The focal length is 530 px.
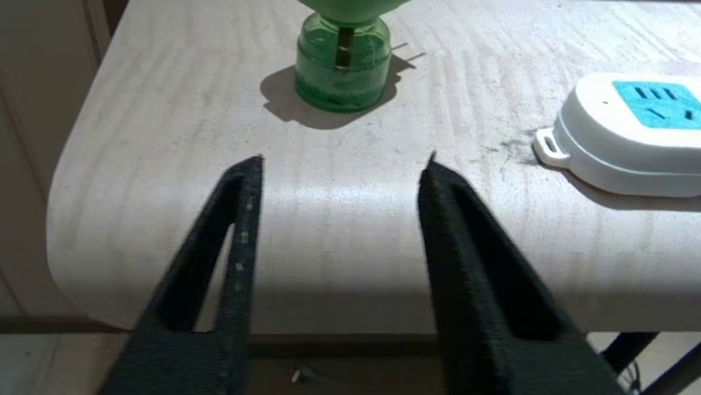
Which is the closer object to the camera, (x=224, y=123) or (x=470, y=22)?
(x=224, y=123)

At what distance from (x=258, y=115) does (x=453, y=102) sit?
97 mm

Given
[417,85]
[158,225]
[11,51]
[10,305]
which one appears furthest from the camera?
[10,305]

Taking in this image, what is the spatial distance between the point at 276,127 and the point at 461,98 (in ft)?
0.313

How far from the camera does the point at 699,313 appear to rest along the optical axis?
0.257 m

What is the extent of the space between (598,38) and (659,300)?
6.48 inches

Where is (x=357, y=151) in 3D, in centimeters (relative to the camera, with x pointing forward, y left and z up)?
(23.6, -0.3, 2.0)

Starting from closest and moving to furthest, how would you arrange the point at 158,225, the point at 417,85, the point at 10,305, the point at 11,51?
1. the point at 158,225
2. the point at 417,85
3. the point at 11,51
4. the point at 10,305

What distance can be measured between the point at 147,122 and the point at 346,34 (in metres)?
0.098

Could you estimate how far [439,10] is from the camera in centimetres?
34.2

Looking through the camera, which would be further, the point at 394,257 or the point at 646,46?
the point at 646,46

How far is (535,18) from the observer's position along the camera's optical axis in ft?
1.132

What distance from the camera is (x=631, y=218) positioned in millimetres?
233

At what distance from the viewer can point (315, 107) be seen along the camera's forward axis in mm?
255

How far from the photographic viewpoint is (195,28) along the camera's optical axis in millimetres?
300

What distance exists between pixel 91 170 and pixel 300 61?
10.5 centimetres

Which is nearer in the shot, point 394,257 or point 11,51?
point 394,257

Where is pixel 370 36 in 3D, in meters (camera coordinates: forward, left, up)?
(0.236, -0.008, 0.071)

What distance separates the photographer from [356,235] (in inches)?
8.46

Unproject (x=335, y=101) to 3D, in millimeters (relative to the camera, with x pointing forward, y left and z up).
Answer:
(250, 7, 45)

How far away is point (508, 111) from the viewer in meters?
0.267

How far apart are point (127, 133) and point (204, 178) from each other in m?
0.046

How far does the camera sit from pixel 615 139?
8.53 inches
